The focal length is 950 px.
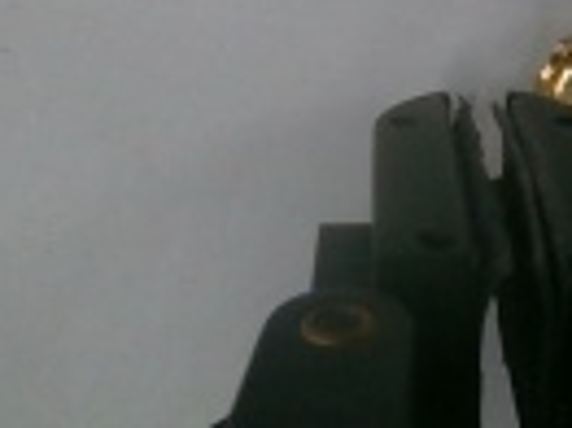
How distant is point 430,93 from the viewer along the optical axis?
11.2 centimetres

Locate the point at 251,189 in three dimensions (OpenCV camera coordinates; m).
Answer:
(-0.004, -0.003, 0.116)

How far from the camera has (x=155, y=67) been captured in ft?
0.38

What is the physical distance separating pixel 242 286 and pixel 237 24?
0.104ft

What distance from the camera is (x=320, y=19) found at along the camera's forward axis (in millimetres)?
112

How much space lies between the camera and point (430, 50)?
111 millimetres

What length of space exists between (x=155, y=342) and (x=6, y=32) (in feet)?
0.14

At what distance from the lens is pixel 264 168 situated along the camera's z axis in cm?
11.6

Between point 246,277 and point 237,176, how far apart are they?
12mm

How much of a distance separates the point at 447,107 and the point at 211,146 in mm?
29

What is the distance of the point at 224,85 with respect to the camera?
0.375ft

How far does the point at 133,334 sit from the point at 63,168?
0.87 inches

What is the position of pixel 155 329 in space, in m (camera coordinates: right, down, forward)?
(-0.016, 0.014, 0.121)

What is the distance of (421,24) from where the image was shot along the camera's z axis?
11.0cm

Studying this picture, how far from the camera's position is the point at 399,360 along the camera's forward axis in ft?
0.22

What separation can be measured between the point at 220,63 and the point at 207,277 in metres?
0.03

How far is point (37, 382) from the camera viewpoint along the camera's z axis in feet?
0.41

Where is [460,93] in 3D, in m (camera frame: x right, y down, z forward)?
(0.021, -0.014, 0.111)
